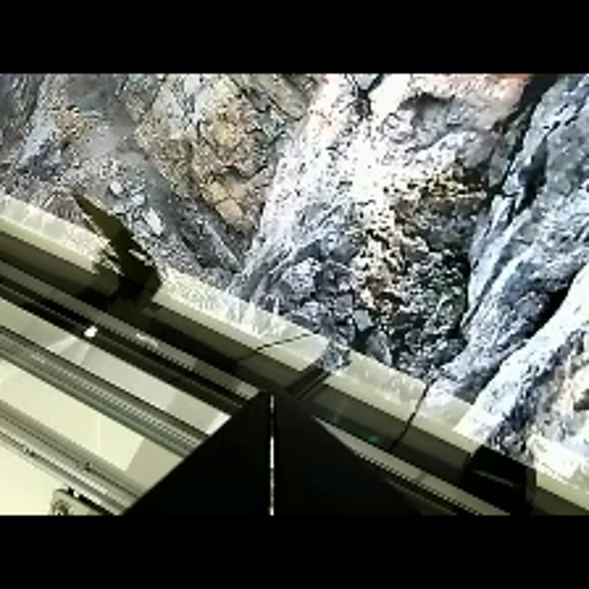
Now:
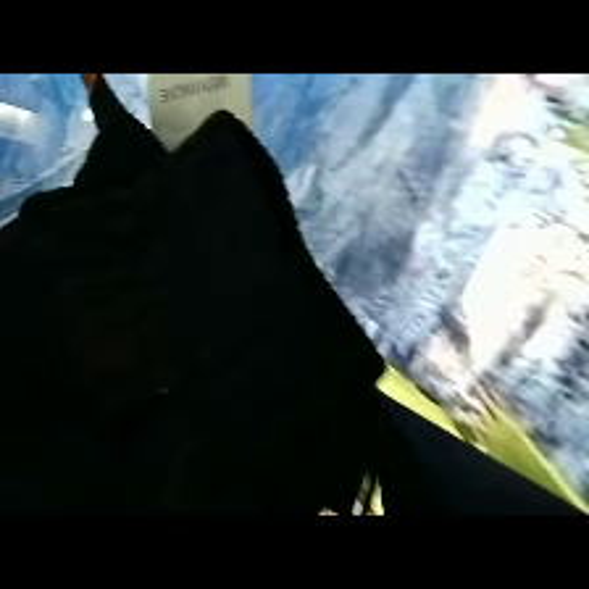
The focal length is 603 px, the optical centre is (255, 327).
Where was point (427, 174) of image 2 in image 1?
out of view
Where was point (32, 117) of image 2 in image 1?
out of view
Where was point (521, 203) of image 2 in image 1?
out of view
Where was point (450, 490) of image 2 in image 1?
on the gripper
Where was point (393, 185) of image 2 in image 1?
out of view
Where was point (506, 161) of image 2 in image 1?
out of view
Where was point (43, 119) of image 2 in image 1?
out of view
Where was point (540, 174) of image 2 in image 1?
out of view
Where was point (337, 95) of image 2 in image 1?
out of view
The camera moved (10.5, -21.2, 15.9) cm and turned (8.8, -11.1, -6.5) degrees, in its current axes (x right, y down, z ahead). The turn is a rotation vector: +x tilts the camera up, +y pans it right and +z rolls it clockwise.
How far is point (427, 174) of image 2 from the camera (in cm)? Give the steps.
In image 1: out of view, so can't triangulate
Depth by eye: about 22.1 cm
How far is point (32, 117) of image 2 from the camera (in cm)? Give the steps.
In image 1: out of view, so can't triangulate
Depth by eye: about 34.3 cm
